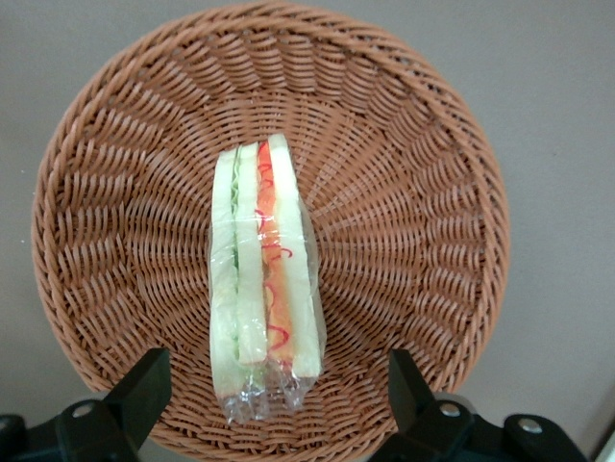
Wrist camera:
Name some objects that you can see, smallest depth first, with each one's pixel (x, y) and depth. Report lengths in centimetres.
1. wrapped sandwich: [267, 328]; 16.6 cm
2. brown wicker basket: [403, 192]; 26.2 cm

